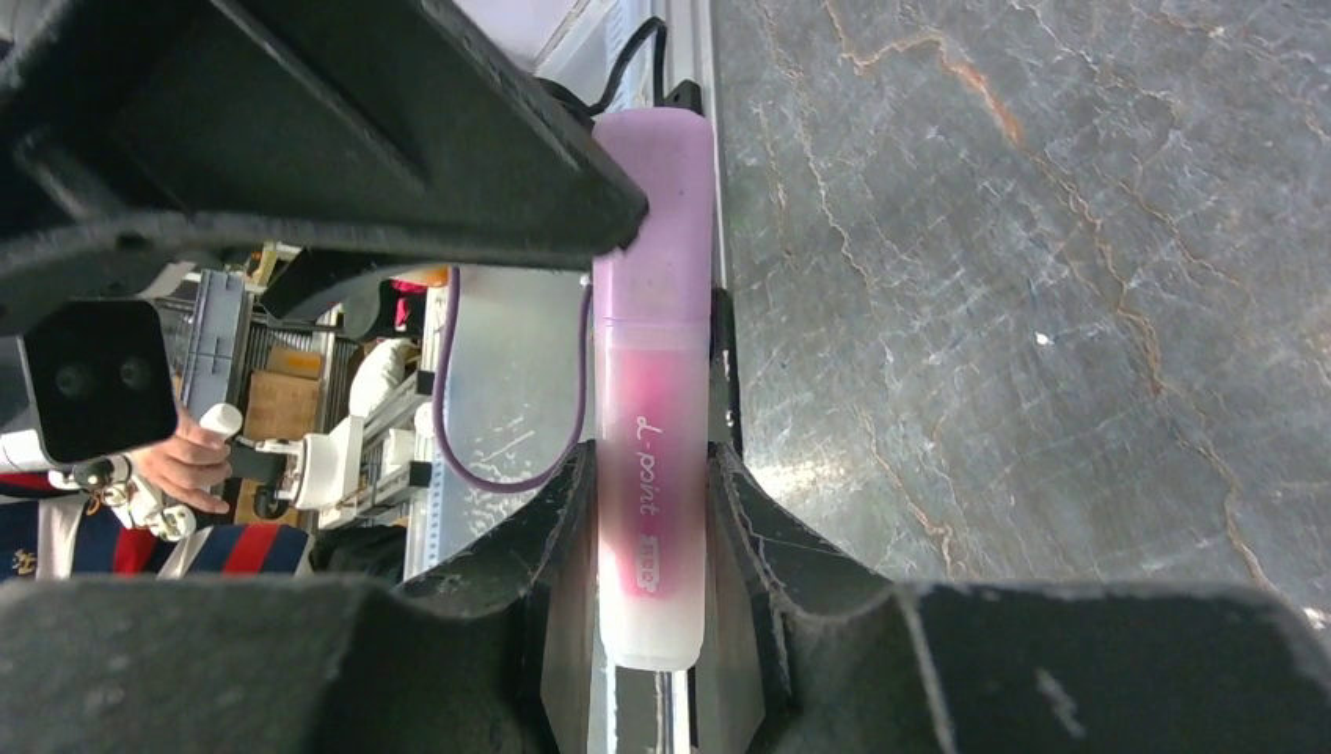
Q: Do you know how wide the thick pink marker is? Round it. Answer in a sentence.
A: Width-wise, the thick pink marker comes in at 1 inch.
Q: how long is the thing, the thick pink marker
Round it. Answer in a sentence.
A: A ruler laid along the thick pink marker would read about 5 inches.
